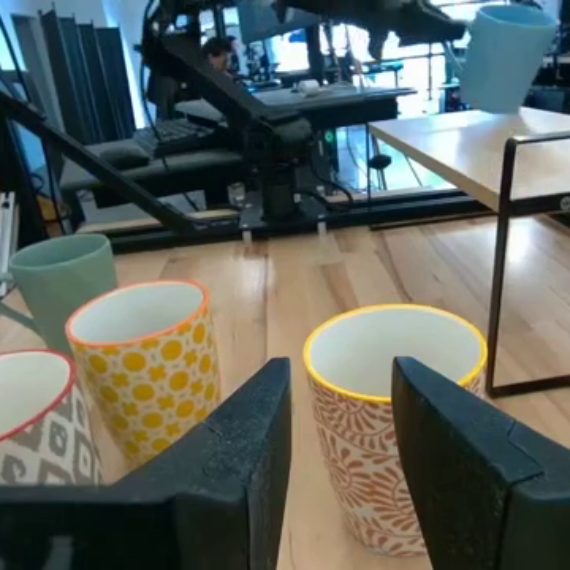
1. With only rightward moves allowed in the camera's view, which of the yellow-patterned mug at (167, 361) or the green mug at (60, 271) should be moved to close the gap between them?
the green mug
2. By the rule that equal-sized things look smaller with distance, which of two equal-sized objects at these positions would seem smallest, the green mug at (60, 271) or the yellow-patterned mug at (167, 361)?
the green mug
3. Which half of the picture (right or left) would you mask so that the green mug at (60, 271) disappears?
left
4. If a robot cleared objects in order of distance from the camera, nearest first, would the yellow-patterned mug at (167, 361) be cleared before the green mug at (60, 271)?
yes
